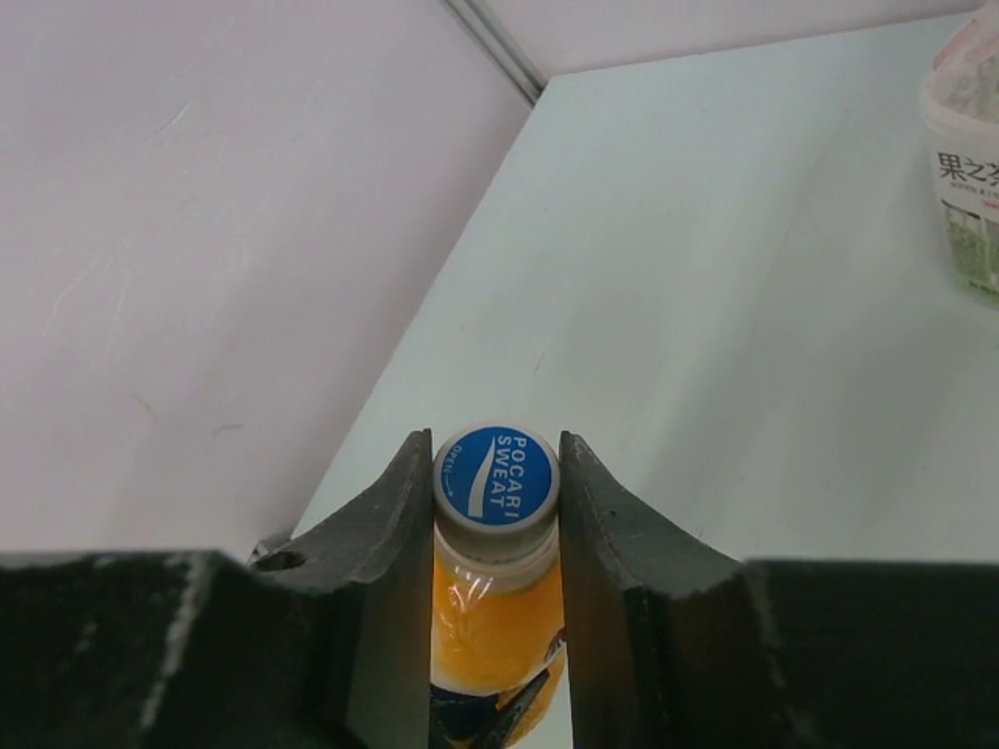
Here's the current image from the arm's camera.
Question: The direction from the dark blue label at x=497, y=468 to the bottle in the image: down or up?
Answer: down

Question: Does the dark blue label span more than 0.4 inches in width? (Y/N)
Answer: Y

